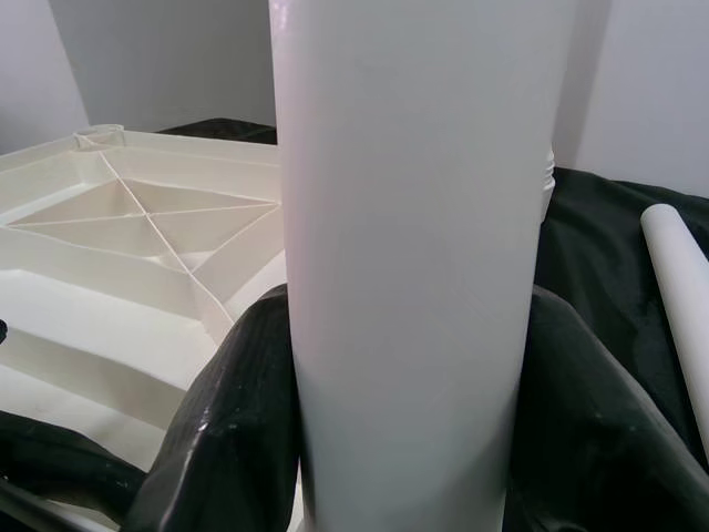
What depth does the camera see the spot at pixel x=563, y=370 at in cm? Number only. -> 5.9
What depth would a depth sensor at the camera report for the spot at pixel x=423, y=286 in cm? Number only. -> 5.7
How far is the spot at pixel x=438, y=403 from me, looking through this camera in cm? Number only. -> 6.0
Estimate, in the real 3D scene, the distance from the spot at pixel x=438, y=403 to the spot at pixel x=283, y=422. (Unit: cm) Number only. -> 2.1
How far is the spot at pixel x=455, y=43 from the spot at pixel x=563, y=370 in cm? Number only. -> 4.3
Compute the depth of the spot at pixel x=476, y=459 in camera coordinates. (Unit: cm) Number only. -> 6.5
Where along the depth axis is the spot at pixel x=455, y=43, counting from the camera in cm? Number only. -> 5.2
